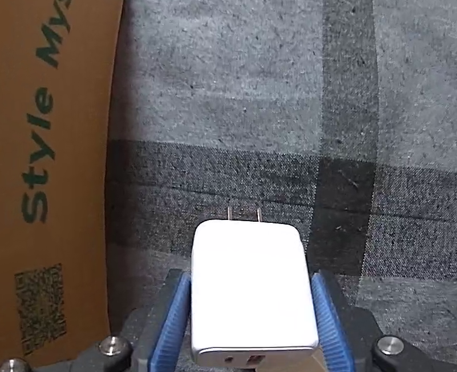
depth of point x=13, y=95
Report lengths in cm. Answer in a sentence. The camera is 10.5 cm from point x=13, y=95.
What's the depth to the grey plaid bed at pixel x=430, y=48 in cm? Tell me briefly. Depth: 15.2 cm.
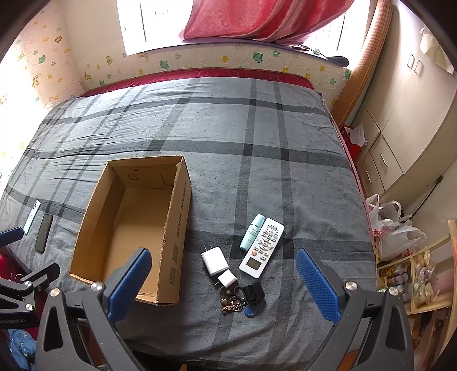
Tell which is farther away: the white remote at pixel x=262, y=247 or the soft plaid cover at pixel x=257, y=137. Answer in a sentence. I'd go with the soft plaid cover.
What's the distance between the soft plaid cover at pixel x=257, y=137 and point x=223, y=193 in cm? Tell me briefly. Somewhere around 24.7 cm.
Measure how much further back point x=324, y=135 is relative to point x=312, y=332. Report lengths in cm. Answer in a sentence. Point x=324, y=135 is farther by 30.3 cm.
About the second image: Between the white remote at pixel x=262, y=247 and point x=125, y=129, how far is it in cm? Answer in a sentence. That's roughly 70.3 cm.
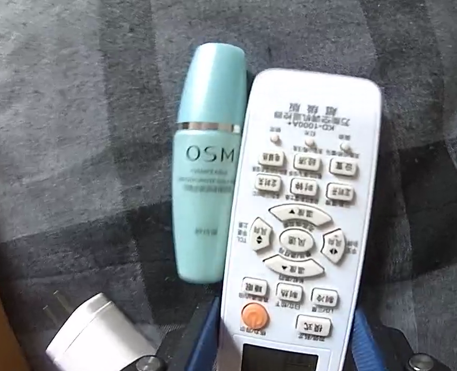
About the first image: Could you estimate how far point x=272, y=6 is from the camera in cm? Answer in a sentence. That's 16.7 cm.
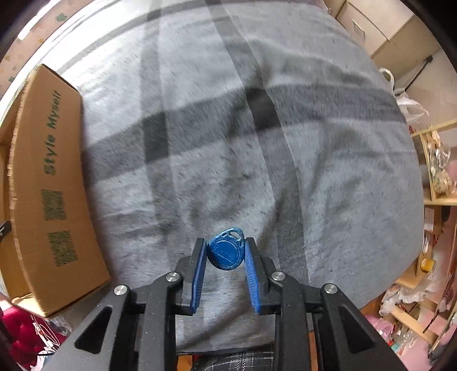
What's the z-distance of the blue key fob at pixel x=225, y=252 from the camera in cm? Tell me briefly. Depth: 11.4 cm.
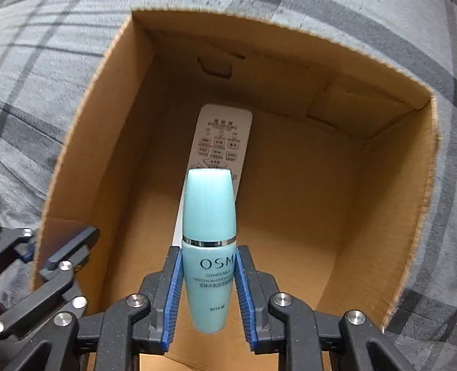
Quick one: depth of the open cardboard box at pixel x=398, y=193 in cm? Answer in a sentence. That's 14.0 cm.
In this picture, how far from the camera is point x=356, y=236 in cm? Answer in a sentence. That's 18.6 cm.
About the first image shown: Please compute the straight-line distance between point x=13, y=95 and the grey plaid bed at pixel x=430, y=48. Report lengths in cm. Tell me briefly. Just about 19.2 cm.
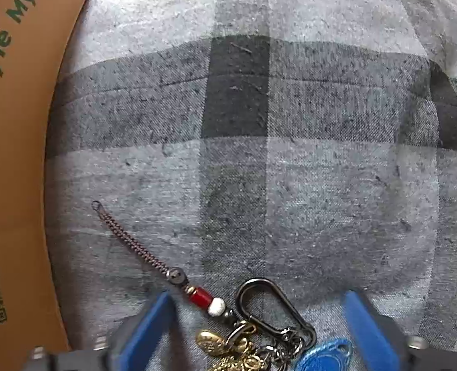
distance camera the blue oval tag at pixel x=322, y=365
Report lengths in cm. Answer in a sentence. I'd say 8.5 cm.
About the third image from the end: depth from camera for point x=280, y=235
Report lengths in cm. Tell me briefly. 15.5 cm from the camera.
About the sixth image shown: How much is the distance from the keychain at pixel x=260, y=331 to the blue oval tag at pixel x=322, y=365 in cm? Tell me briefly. Close to 3.5 cm.
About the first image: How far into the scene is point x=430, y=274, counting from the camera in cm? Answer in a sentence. The camera is 14.8 cm from point x=430, y=274.
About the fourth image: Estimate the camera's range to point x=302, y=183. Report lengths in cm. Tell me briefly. 15.5 cm from the camera.
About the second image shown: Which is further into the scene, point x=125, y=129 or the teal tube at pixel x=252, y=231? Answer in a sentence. I think point x=125, y=129.
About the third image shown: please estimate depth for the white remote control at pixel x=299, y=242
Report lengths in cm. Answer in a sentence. The depth is 10.2 cm.
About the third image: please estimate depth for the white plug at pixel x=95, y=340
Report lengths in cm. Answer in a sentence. The camera is 12.5 cm from the white plug at pixel x=95, y=340.
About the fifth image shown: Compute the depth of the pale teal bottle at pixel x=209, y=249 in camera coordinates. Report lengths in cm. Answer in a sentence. The camera is 10.2 cm from the pale teal bottle at pixel x=209, y=249.
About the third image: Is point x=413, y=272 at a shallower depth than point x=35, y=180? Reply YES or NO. YES
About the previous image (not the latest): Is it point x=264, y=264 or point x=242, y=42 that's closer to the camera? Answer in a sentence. I'd say point x=242, y=42.
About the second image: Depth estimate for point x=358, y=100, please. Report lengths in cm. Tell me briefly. Close to 94.0 cm.
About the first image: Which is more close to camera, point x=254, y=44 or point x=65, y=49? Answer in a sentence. It's point x=65, y=49.
